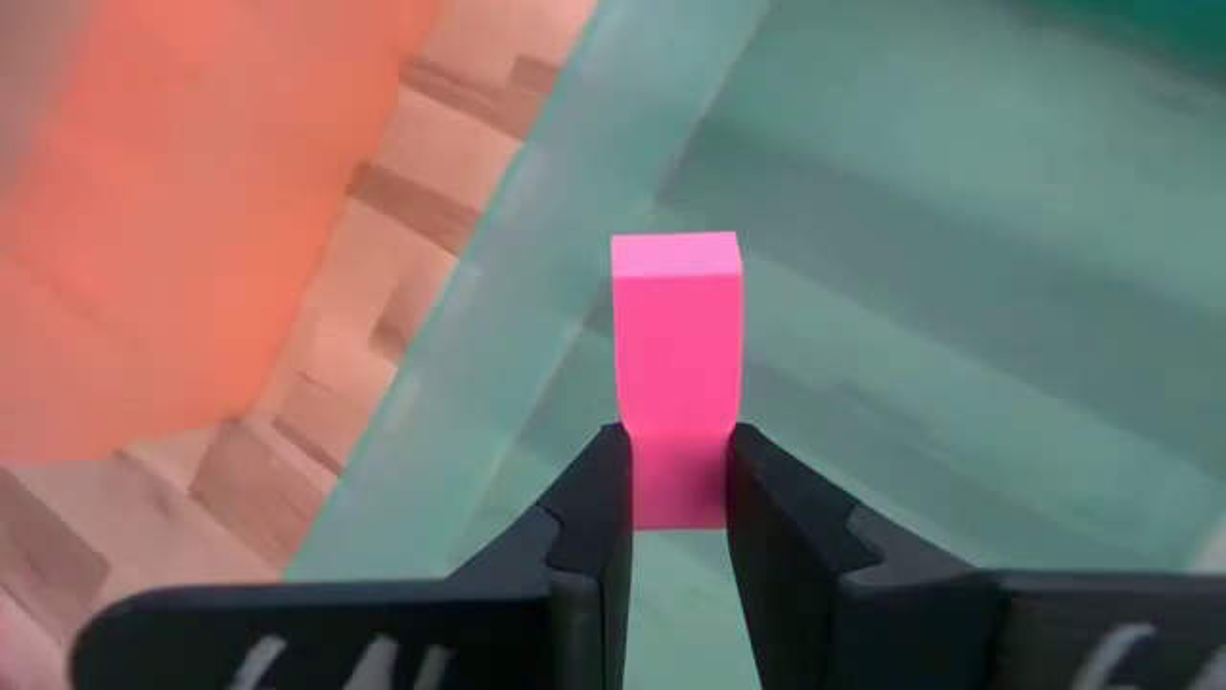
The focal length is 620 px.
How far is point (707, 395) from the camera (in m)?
0.10
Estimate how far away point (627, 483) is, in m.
0.08
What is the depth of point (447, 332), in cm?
14.0
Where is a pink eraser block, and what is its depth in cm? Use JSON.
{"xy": [679, 299], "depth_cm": 9.2}
